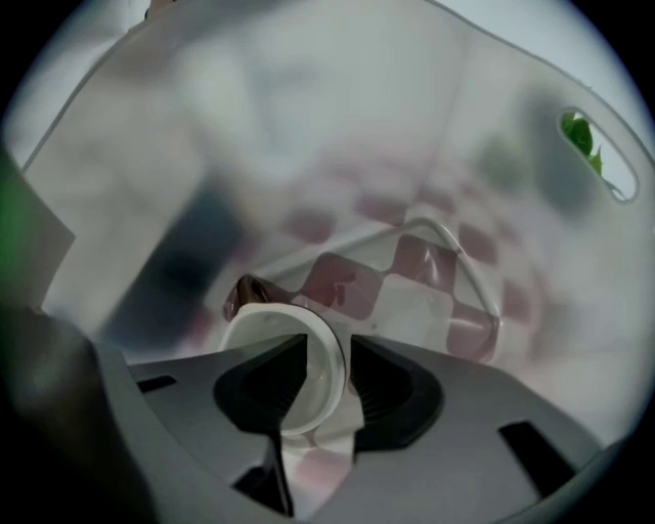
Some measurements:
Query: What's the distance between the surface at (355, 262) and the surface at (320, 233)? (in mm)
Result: Close to 58 millimetres.
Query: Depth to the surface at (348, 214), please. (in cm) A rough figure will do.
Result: 20 centimetres, roughly.
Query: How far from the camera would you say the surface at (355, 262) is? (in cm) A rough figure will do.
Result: Somewhere near 19 centimetres.
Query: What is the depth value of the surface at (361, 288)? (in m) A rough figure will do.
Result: Roughly 0.18 metres.
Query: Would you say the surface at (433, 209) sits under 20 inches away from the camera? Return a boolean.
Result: True
